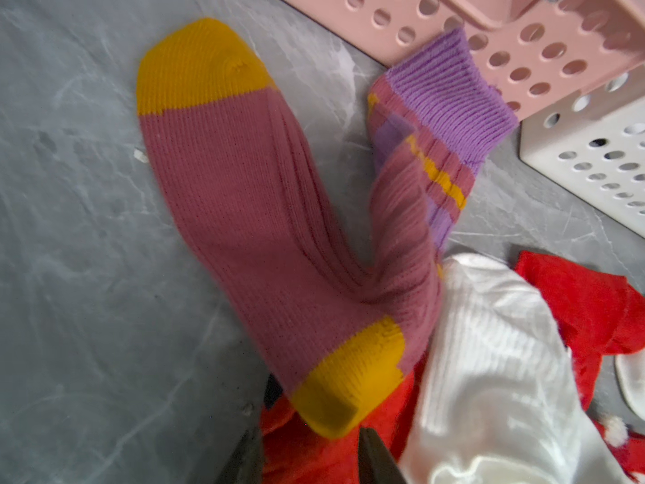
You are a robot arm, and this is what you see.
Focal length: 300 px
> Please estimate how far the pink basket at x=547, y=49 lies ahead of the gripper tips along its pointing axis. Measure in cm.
10.6
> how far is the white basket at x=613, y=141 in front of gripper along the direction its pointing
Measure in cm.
11.9
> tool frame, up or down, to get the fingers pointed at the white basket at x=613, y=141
up
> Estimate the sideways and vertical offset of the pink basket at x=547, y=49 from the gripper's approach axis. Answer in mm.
108 to the right, 111 up
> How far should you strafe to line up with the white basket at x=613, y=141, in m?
0.167 to the right
